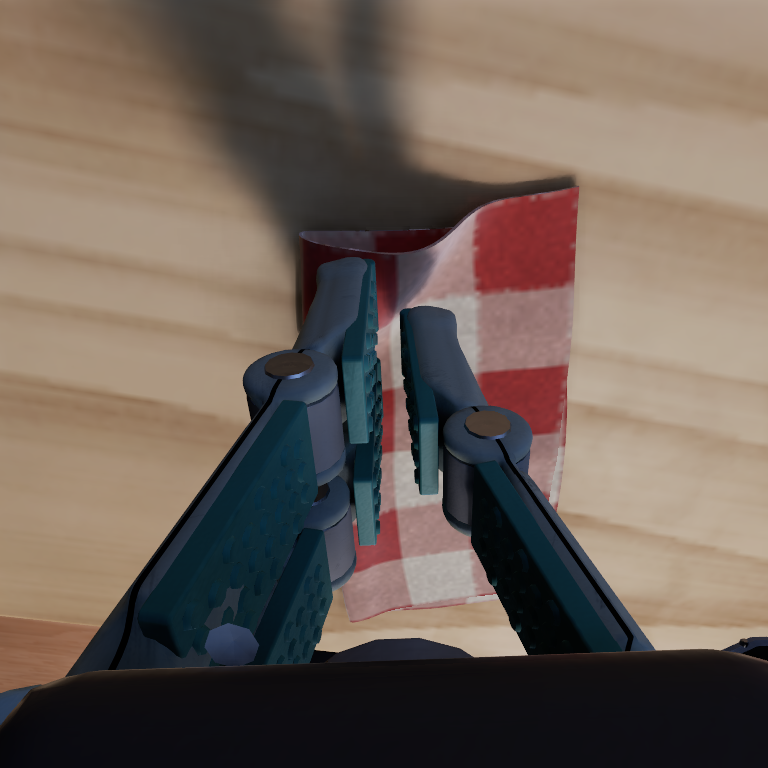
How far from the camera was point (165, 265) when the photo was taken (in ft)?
0.518

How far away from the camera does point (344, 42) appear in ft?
0.425

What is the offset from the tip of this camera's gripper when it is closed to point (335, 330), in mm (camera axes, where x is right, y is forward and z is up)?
(-10, -31, 7)

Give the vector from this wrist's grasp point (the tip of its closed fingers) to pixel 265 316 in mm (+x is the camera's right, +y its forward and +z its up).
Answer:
(-36, 34, 17)

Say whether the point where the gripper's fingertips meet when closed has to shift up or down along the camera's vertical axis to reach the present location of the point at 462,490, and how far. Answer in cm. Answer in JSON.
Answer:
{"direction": "down", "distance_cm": 2.0}

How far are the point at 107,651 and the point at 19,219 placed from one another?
0.444 ft

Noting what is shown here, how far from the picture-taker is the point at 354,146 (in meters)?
0.142

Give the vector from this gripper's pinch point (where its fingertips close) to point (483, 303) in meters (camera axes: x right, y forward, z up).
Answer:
(0.026, 0.031, 0.020)

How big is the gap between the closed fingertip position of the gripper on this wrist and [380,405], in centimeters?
1.0

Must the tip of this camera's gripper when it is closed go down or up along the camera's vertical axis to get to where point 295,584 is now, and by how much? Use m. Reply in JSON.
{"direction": "down", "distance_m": 0.033}

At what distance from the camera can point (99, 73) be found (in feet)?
0.435

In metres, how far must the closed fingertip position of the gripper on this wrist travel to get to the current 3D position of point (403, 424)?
0.052

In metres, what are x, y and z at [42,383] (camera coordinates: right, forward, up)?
(-0.105, 0.178, 0.000)

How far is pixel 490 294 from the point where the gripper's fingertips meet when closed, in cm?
4.6

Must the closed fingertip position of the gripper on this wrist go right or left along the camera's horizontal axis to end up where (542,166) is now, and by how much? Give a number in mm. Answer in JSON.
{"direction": "right", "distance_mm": 38}

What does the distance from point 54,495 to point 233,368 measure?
0.087 meters

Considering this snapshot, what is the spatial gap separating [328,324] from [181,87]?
7.5cm

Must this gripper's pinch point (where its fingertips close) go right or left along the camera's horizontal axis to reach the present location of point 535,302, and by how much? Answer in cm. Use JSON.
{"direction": "right", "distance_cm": 4.1}

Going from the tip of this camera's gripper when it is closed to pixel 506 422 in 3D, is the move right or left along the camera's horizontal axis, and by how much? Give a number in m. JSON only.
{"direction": "right", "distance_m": 0.019}

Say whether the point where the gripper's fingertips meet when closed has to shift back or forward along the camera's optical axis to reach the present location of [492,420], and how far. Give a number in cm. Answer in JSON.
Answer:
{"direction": "back", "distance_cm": 3.5}
